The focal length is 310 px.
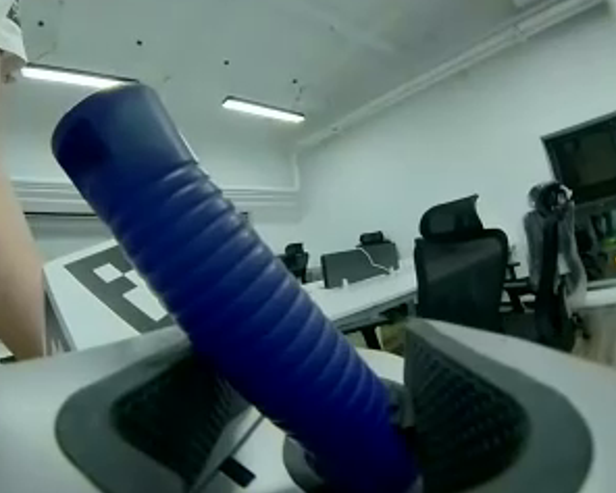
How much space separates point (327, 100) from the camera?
4.890 metres

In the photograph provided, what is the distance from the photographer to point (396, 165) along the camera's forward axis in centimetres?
422.1

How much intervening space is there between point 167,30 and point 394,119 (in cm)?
322.1

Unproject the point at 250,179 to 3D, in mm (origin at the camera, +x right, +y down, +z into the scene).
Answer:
(-978, -1105, 5159)

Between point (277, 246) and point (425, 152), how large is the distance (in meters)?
3.023

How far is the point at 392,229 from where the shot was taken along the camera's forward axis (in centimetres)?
444.7

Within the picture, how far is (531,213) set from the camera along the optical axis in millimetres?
2054

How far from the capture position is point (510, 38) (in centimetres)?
252.1

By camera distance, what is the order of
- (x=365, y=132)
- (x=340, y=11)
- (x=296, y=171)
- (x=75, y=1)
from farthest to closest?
(x=296, y=171)
(x=365, y=132)
(x=340, y=11)
(x=75, y=1)

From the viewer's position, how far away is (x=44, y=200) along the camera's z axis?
11.257 ft

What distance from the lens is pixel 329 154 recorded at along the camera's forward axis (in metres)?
5.098

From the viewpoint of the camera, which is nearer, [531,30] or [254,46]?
[531,30]

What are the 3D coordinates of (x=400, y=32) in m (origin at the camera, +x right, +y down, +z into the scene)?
(1.206, -2.673, 3.244)

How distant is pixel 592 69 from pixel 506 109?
1.057 metres

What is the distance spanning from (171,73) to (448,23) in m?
3.801

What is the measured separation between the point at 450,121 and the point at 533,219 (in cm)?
204.8

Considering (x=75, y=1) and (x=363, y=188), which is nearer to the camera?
(x=75, y=1)

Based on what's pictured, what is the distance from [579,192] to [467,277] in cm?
287.4

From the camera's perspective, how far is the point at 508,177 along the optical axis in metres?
3.160

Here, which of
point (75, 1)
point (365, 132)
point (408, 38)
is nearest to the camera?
point (75, 1)

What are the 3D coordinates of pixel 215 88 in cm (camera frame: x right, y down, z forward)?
(-139.3, -226.7, 406.6)

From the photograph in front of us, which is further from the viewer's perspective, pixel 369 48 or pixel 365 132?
pixel 365 132

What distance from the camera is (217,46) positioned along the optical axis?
3.169 m
